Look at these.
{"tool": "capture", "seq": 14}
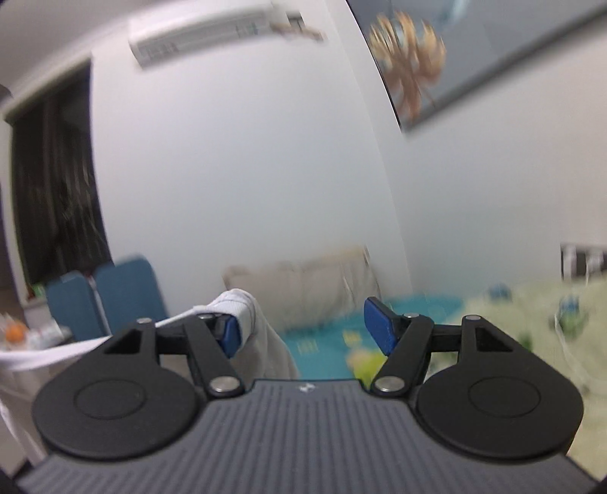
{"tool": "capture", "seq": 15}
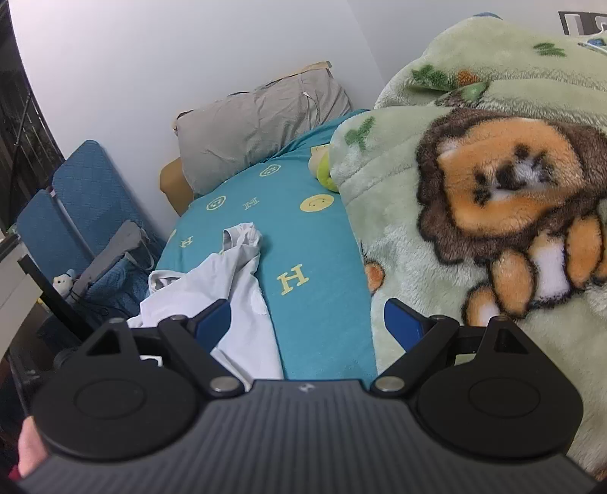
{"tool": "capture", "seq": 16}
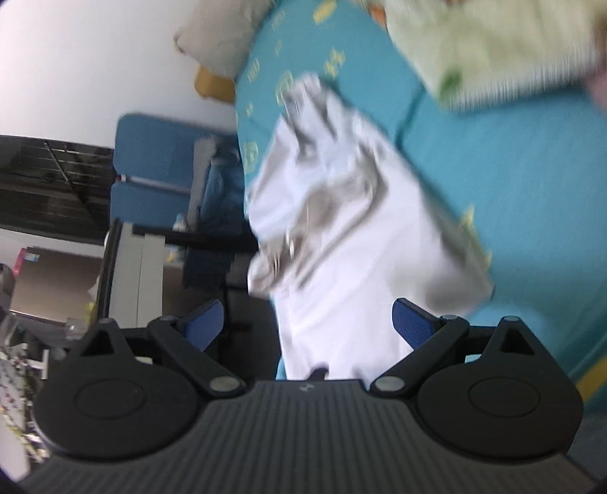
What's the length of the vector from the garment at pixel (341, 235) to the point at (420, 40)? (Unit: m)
My estimate is 0.2 meters.
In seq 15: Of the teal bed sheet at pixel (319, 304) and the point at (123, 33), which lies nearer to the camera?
The teal bed sheet at pixel (319, 304) is in front.
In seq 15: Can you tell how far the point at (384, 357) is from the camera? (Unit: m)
It's roughly 0.2 meters from the lens.
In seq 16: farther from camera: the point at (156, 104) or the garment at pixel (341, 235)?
Farther: the point at (156, 104)
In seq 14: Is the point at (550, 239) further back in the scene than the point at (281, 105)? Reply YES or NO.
NO.
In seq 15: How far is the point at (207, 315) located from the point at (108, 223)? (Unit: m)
roughly 1.4 meters
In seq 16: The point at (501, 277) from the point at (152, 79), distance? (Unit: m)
They're about 1.4 meters apart.
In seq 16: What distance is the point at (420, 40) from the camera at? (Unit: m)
Depth: 0.2 meters.
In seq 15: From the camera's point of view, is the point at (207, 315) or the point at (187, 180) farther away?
Looks like the point at (187, 180).
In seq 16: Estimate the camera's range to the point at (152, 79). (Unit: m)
Roughly 1.0 meters from the viewpoint.
